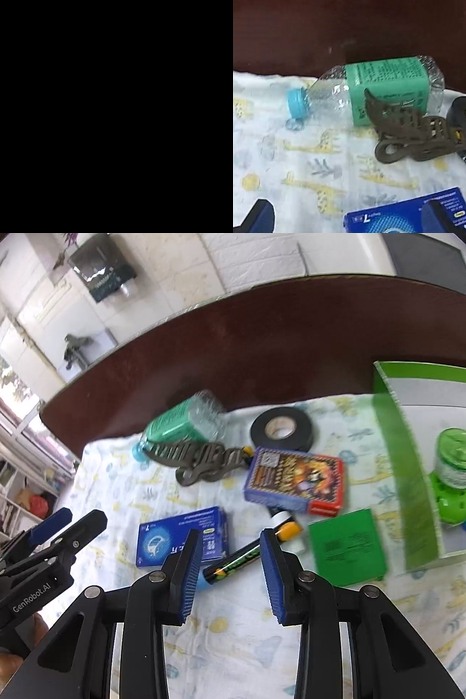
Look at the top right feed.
- closest to lens, the spot at pixel [452, 191] or the spot at pixel [350, 120]: The spot at pixel [452, 191]
- depth to the plastic bottle at [370, 89]: 9 inches
- range to the spot at pixel [370, 90]: 9 inches
- the spot at pixel [399, 200] depth (from camera): 8 inches
- the spot at pixel [396, 79] z-depth: 9 inches
- the spot at pixel [431, 8] depth value: 9 inches
